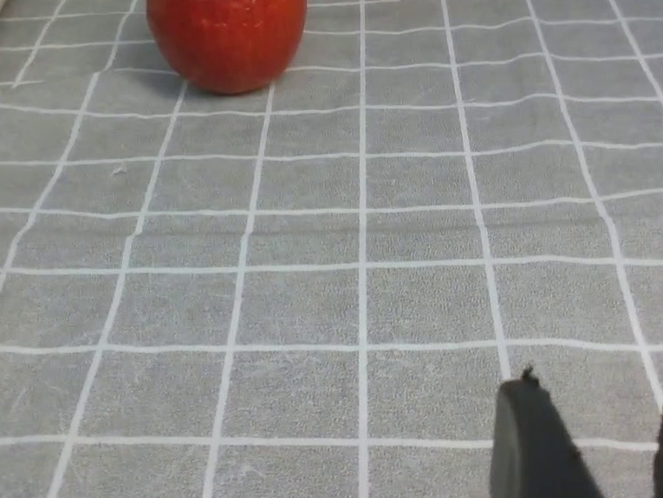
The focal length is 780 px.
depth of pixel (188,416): 27 centimeters.
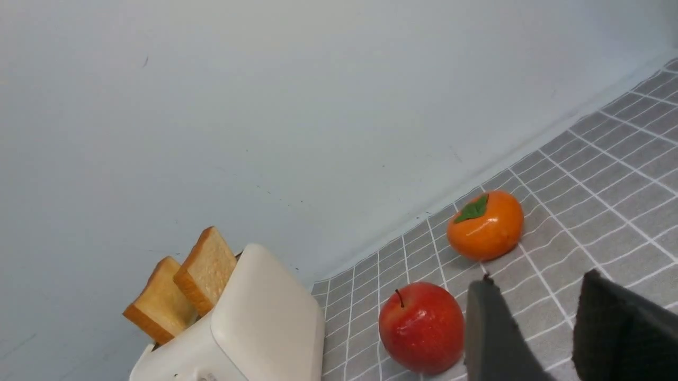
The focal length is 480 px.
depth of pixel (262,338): 50 centimeters.
